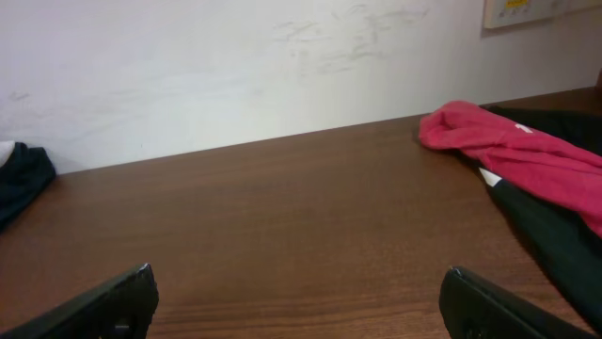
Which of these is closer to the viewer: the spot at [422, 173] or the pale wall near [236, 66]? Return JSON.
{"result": "spot at [422, 173]"}
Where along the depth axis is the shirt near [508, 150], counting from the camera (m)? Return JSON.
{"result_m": 0.379}
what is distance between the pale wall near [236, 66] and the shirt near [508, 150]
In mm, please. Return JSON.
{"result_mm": 453}
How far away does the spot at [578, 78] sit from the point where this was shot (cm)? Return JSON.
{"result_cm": 58.2}
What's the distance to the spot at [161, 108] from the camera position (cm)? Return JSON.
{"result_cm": 60.1}
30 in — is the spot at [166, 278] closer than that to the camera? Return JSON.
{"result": true}
